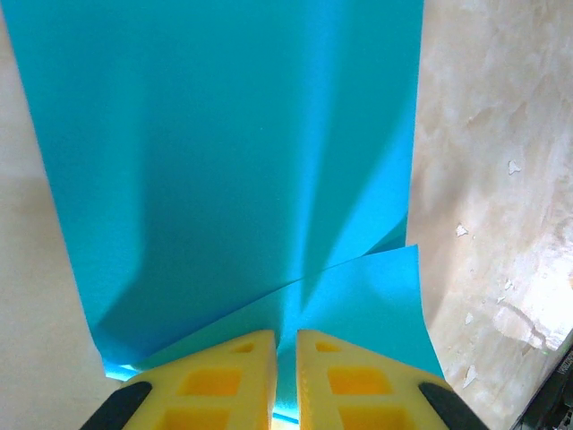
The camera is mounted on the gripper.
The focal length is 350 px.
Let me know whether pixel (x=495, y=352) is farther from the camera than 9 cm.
Yes
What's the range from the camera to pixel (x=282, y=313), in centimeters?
Looks like 9.5 cm.
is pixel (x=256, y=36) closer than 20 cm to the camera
Yes
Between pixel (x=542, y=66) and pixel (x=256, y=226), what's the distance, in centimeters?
They're about 17.5 cm apart.
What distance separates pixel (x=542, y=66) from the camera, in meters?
Roughly 0.169 m from the viewpoint.
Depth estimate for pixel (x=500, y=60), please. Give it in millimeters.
Maybe 143 mm.
